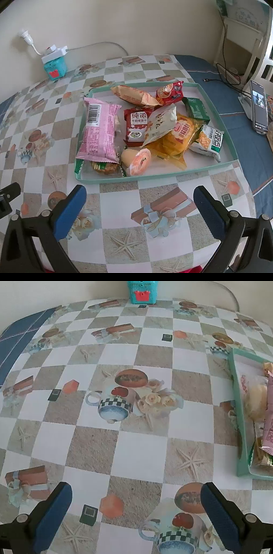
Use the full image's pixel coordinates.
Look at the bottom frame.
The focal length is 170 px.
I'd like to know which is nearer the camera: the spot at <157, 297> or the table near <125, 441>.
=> the table near <125, 441>
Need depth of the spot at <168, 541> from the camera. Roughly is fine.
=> 6 inches
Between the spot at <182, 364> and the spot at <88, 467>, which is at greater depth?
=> the spot at <182, 364>
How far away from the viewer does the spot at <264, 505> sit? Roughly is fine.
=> 6 inches
